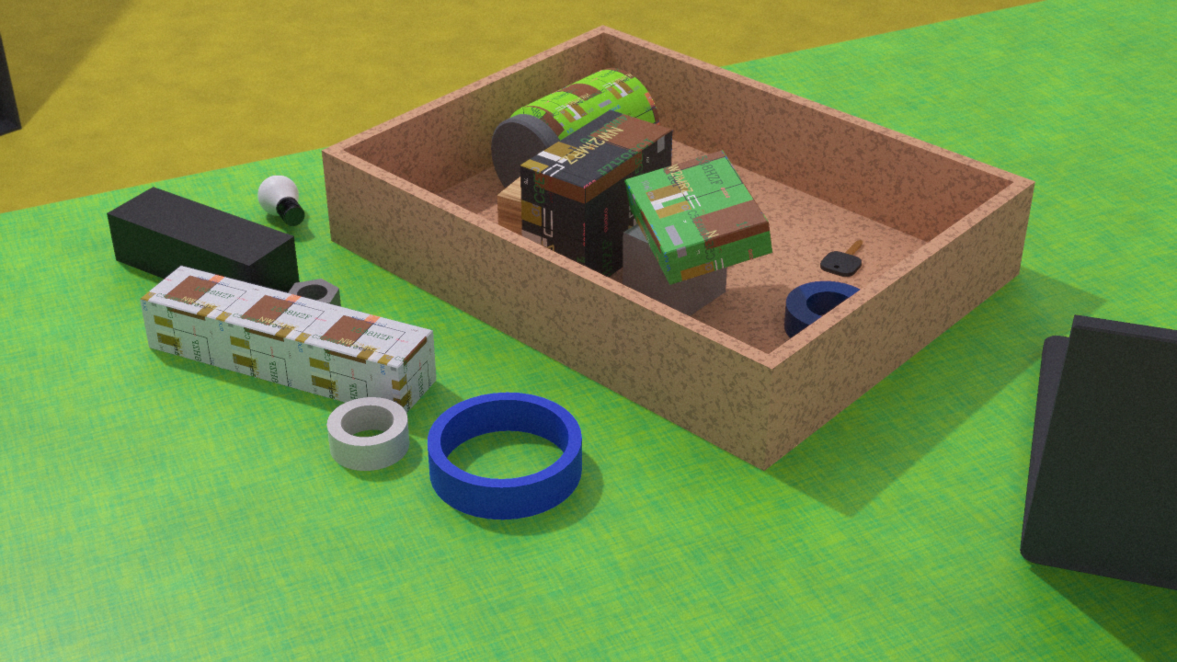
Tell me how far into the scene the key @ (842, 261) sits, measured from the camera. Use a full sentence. The distance between the lens and the key @ (842, 261) is 113.9 centimeters.
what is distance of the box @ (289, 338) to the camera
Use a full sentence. The box @ (289, 338) appears at a camera distance of 100.1 centimeters.
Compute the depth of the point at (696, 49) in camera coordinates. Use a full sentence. The distance from the camera to the point at (696, 49) comes out to 292.9 centimeters.
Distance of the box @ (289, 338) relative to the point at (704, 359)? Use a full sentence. The estimated distance from the box @ (289, 338) to the point at (704, 359) is 26.3 centimeters.
